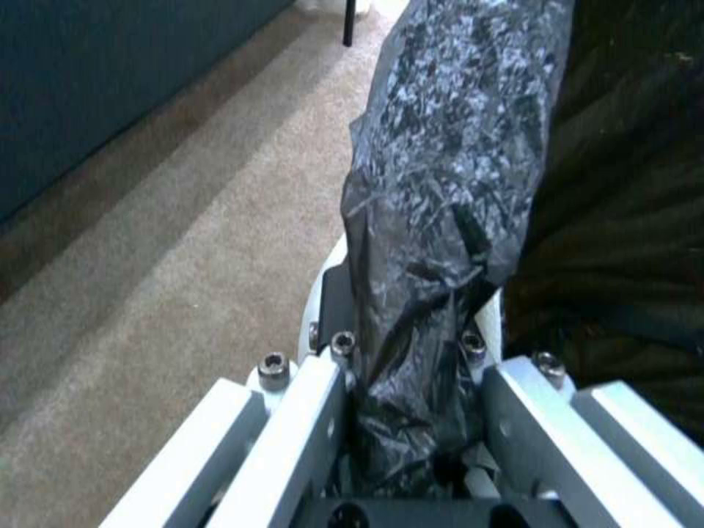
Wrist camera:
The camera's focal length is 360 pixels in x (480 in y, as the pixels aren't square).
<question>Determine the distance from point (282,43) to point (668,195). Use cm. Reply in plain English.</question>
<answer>Between point (282,43) and point (668,195), the distance is 89cm.</answer>
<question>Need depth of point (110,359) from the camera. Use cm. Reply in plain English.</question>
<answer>Looking through the camera, point (110,359) is about 46cm away.</answer>
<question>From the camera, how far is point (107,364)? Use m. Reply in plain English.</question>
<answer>Measured from the camera, point (107,364) is 0.46m away.</answer>
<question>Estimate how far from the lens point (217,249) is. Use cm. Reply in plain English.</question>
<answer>The camera is separated from point (217,249) by 57cm.</answer>
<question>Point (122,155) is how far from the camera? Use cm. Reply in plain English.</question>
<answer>The estimated depth of point (122,155) from the camera is 65cm.</answer>
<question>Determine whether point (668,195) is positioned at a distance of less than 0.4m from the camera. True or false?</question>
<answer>True</answer>
